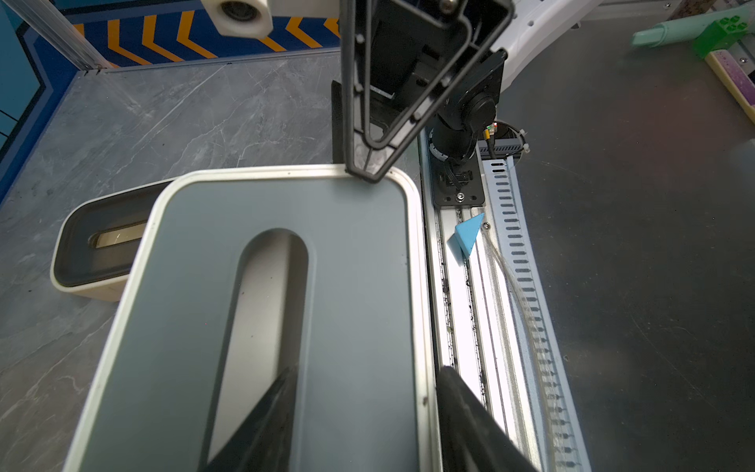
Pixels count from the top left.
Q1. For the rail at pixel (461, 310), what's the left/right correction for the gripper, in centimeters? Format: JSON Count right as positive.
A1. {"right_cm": 11.3}

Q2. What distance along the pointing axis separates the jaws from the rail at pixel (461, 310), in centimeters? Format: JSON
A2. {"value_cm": 18.7}

